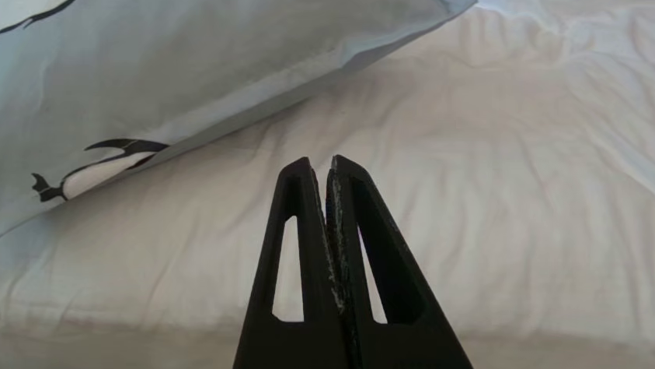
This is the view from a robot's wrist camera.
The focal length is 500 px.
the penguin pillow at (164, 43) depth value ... 32 centimetres
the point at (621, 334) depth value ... 33 centimetres
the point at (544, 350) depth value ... 34 centimetres
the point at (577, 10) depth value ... 61 centimetres
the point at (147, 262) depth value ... 34 centimetres
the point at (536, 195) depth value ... 38 centimetres
